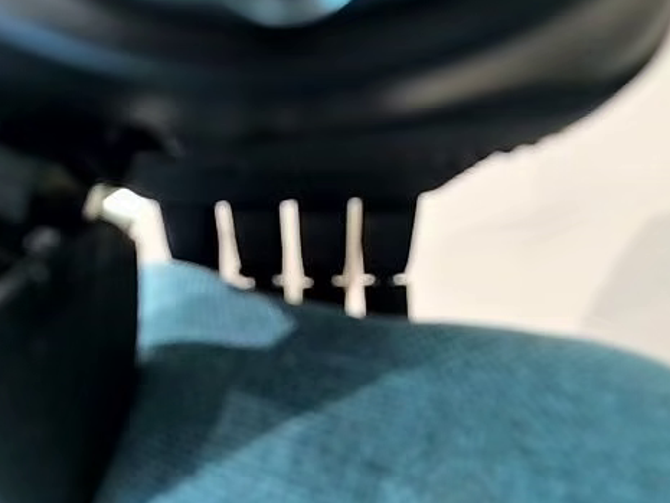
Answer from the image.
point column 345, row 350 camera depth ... 9.5 centimetres.
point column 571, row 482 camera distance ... 7.8 centimetres.
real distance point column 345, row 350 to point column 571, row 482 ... 4.8 centimetres.
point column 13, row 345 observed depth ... 5.8 centimetres.
